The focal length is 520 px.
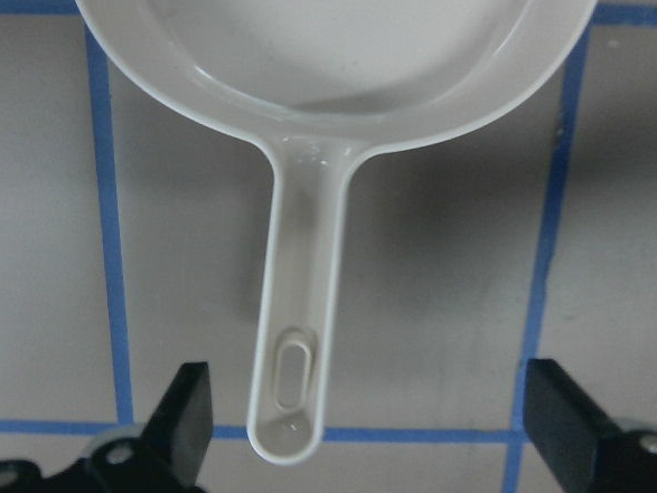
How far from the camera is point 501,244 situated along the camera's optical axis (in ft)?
0.939

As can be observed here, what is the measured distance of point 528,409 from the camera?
14.2cm

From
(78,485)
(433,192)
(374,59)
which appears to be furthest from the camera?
(433,192)

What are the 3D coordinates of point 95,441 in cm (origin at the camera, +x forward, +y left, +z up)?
(31.2, 13.9, -11.6)

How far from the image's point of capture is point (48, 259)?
28.4 centimetres

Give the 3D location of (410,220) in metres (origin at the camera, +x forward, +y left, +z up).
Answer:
(0.282, -0.044, 0.014)

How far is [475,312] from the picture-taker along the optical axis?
0.974 feet

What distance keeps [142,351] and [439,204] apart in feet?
0.609

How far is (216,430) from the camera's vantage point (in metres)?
0.314

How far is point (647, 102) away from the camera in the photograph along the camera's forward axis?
26.7cm

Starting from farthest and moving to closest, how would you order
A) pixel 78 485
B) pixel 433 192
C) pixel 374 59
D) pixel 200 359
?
1. pixel 200 359
2. pixel 433 192
3. pixel 374 59
4. pixel 78 485

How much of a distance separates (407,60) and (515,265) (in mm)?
125

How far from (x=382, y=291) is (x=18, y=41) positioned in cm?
22.4

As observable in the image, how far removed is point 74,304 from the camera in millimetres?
291

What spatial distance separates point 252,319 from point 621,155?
217 millimetres

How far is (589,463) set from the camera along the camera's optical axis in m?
0.108

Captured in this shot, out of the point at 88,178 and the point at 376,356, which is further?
the point at 376,356

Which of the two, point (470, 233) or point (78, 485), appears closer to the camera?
point (78, 485)

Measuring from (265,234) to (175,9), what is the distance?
0.388 feet

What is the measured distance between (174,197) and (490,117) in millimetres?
162

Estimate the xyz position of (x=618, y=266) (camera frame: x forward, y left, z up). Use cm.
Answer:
(29.1, -16.1, -1.1)

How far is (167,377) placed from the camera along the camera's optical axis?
0.997ft

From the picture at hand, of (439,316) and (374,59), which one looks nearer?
(374,59)
